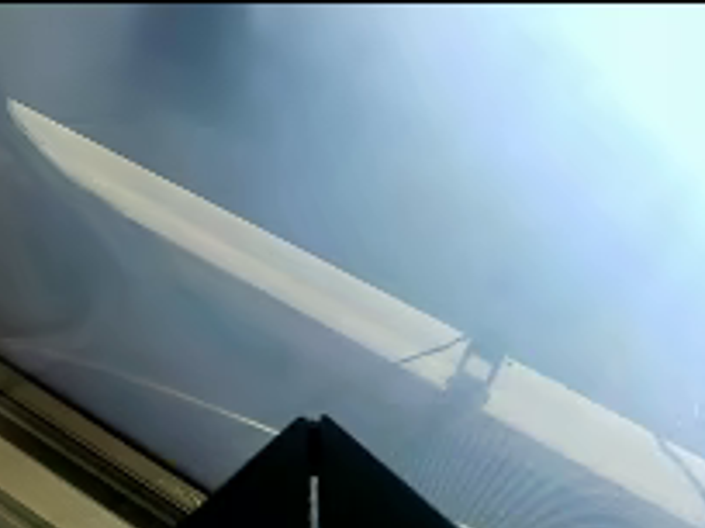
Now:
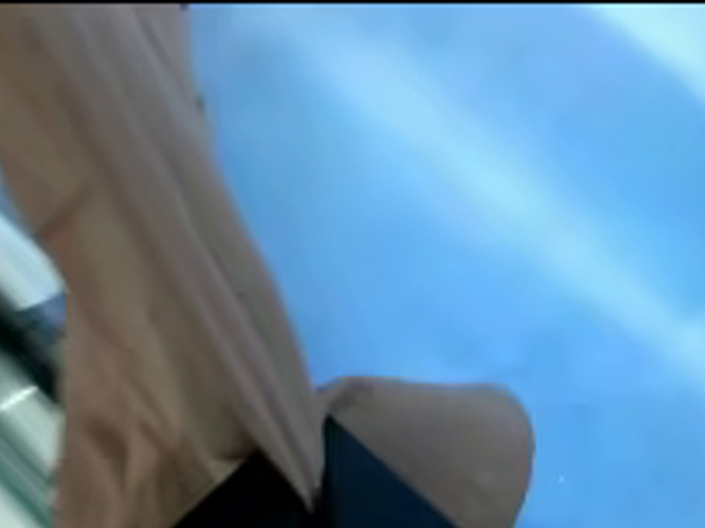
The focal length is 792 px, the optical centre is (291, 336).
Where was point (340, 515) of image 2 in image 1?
on the gripper
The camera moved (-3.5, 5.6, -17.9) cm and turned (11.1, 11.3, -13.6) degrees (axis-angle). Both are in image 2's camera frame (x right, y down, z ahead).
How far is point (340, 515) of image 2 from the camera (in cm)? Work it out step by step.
In image 1: it moves with the camera, so can't triangulate
Estimated depth ≈ 12.1 cm
